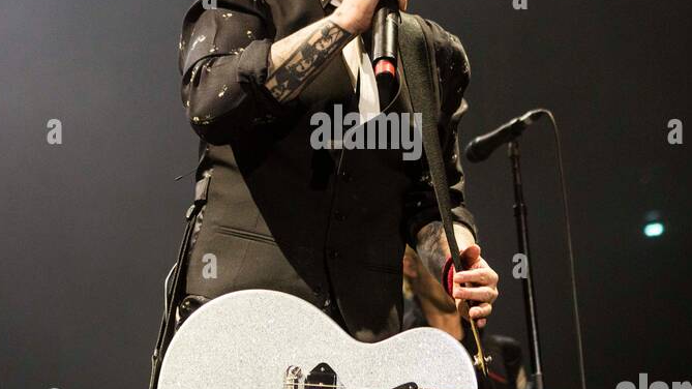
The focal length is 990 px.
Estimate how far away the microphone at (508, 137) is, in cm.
327.3
